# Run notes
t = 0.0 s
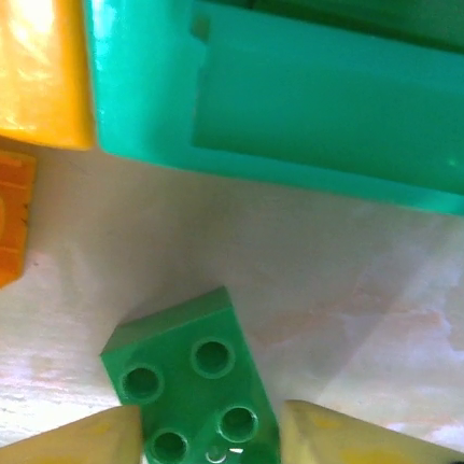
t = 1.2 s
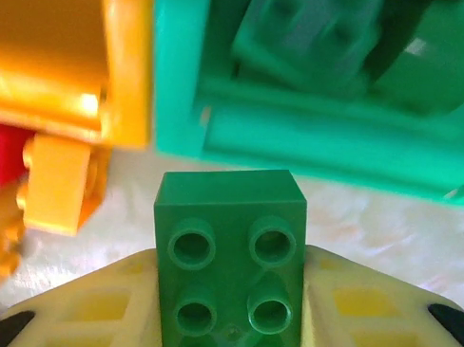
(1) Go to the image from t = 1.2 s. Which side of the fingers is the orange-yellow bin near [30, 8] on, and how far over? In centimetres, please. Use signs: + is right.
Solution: -7.7
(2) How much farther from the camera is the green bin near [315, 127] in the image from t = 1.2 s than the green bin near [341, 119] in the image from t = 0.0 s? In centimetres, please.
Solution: 4.7
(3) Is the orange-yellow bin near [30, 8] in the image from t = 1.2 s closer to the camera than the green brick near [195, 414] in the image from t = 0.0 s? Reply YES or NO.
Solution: NO.
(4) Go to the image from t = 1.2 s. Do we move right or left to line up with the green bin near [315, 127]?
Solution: right
